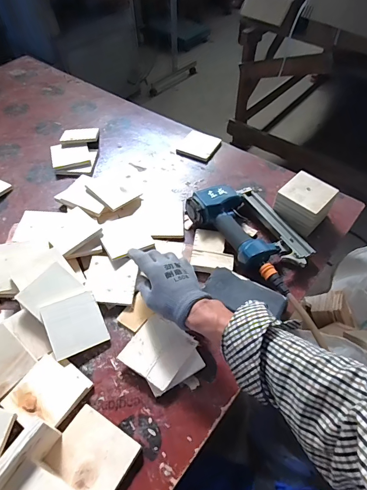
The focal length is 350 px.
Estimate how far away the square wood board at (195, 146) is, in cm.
89.8
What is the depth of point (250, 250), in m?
0.654
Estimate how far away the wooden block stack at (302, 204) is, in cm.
70.9
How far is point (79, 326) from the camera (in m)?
0.568
